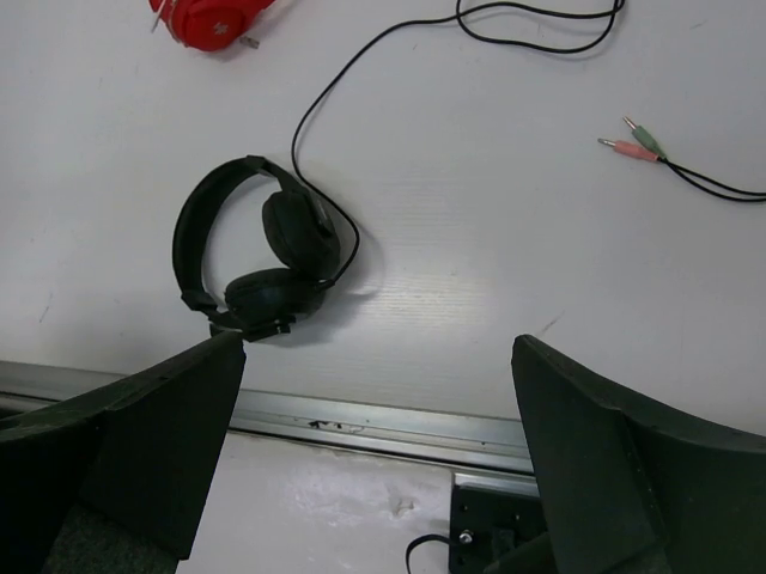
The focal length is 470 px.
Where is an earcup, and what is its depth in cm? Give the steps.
Pixel: (304, 245)
Endpoints: (270, 198), (331, 276)
Size in pixels = √((331 - 270)² + (276 - 198)²) = 99 px
Physical size ≈ 8.6 cm
Distance from the camera = focal length · physical size / size in pixels = 470 · 8.6 / 99 = 40.8 cm
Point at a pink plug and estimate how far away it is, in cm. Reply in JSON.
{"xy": [626, 148], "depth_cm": 37.2}
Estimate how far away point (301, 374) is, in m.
0.452
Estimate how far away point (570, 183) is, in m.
0.387
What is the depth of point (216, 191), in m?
0.489
